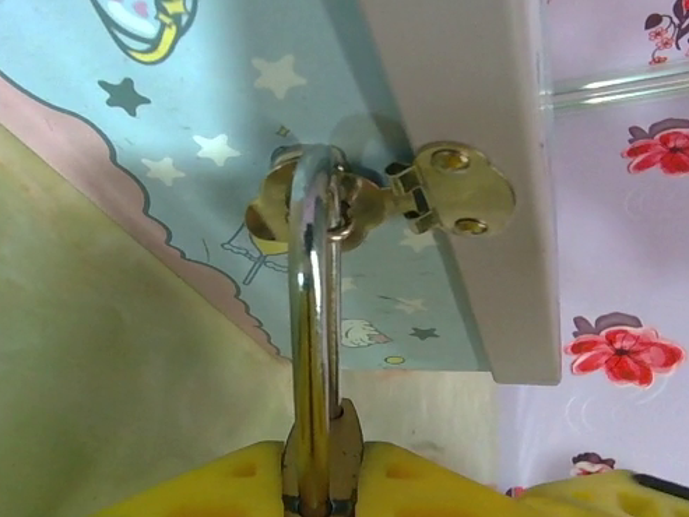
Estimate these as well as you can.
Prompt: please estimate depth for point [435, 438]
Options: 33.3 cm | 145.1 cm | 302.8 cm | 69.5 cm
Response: 33.3 cm

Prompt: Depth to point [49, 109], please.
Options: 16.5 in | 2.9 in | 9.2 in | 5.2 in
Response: 2.9 in

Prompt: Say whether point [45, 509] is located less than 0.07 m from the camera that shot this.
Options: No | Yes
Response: No

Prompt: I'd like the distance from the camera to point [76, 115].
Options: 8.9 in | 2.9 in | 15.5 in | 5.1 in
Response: 2.9 in

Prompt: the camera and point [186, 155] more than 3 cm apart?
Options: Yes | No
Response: Yes

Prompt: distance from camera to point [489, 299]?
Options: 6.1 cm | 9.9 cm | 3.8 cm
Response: 9.9 cm

